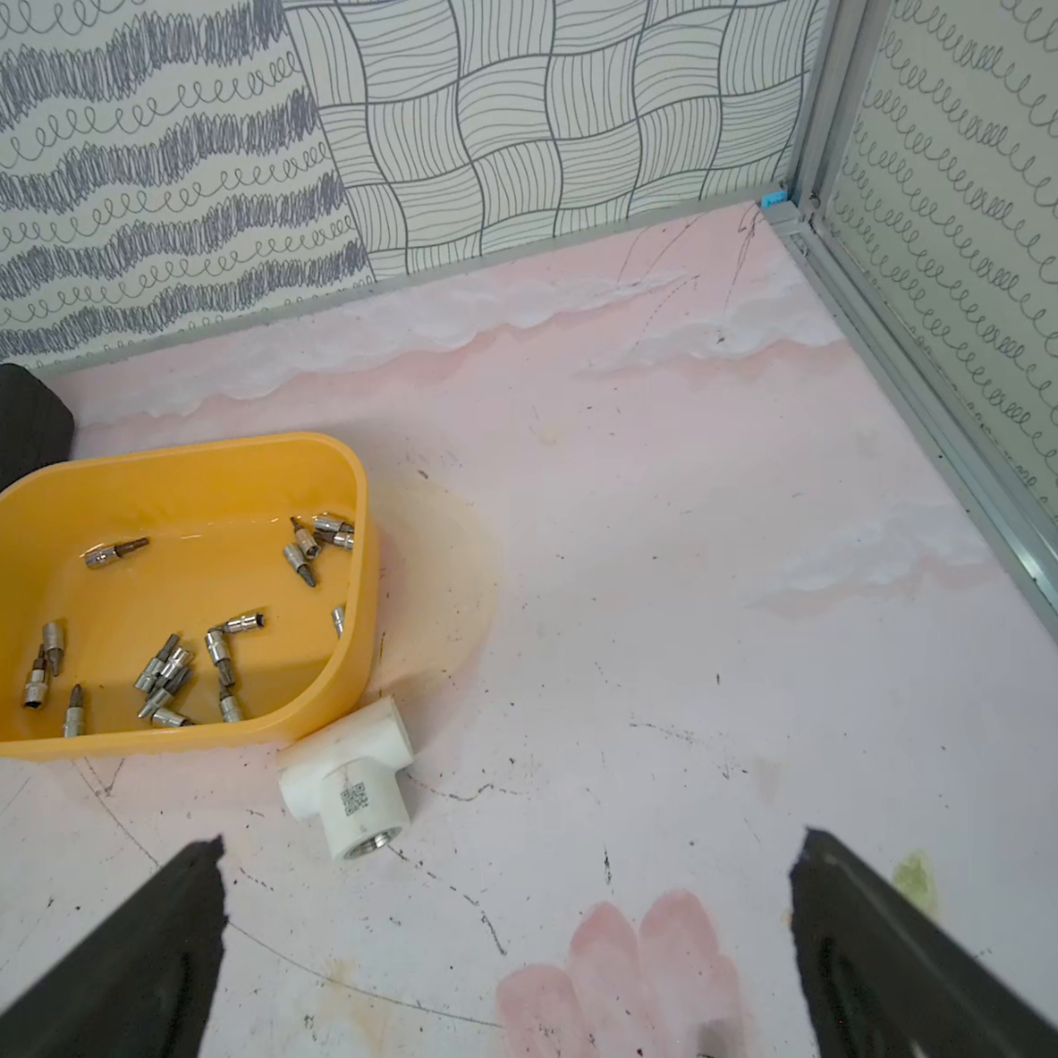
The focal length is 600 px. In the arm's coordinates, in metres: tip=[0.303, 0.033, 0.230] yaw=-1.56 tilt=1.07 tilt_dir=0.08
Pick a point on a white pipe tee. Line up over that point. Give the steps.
White pipe tee: pixel (345, 780)
Spot straight below the gripper: (566, 935)
Offset right in the picture ≈ -0.098 m
Offset up in the picture ≈ 0.055 m
Picture right, in the arm's axes = (cos(yaw), sin(yaw)) = (cos(-1.56), sin(-1.56)) = (0.011, -1.000)
Picture up, in the arm's axes = (-sin(yaw), cos(yaw)) = (1.000, 0.011)
Move = offset right × picture right + offset up × picture up = -0.098 × (0.011, -1.000) + 0.055 × (1.000, 0.011) = (0.054, 0.099) m
New position = tip + move = (0.303, 0.033) + (0.054, 0.099) = (0.357, 0.132) m
Distance to move = √(0.054² + 0.099²) = 0.113 m
Lined up already (within 0.02 m)? 0.113 ≥ 0.02, so no
